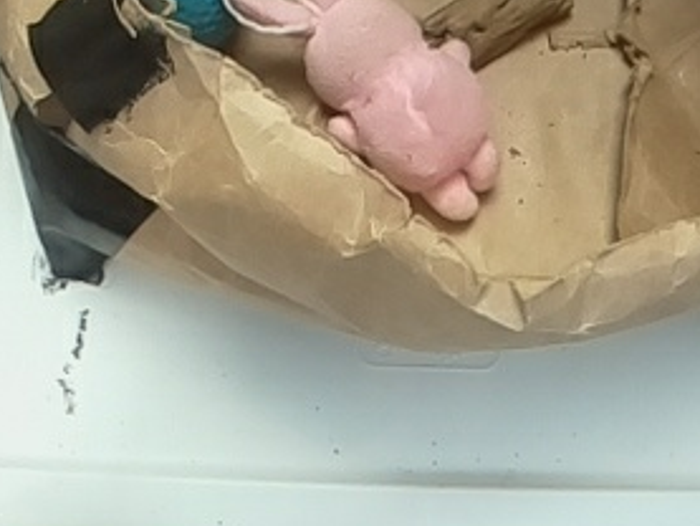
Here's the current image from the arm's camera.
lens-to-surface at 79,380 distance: 28.5 cm
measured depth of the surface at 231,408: 28.4 cm
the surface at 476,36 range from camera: 29.8 cm
